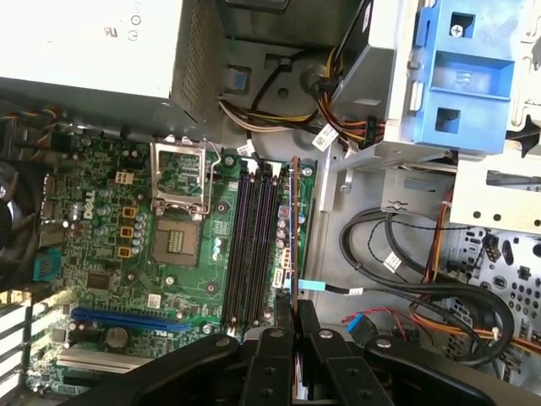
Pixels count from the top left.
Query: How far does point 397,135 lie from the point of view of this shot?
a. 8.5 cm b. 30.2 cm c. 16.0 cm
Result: c
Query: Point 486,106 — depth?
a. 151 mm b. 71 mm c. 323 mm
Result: a
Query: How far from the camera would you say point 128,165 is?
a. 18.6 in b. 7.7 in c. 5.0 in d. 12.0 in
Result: d
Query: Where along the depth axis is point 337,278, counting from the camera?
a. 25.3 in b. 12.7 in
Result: b
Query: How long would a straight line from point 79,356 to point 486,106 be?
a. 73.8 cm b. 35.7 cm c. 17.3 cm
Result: b
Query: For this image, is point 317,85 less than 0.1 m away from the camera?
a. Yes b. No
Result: b
